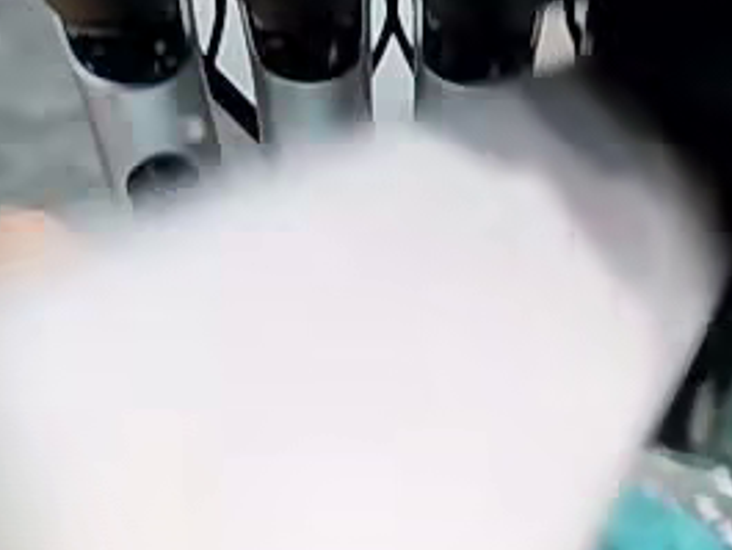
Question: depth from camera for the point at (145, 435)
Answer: 5.2 centimetres

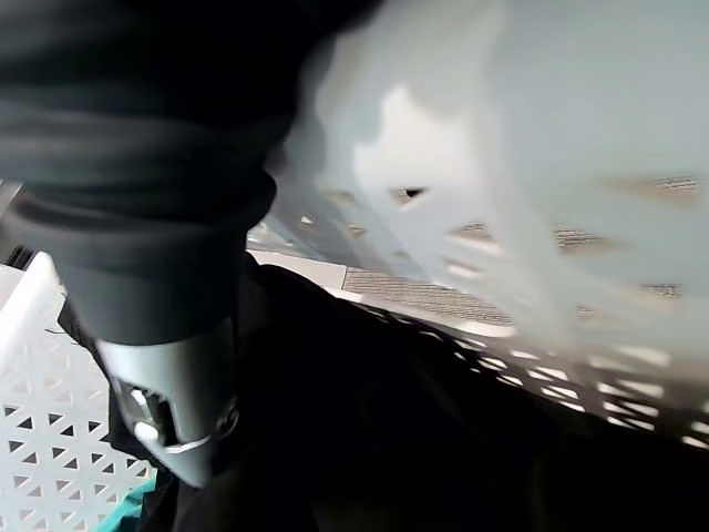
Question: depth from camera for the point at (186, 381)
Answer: 6.6 centimetres

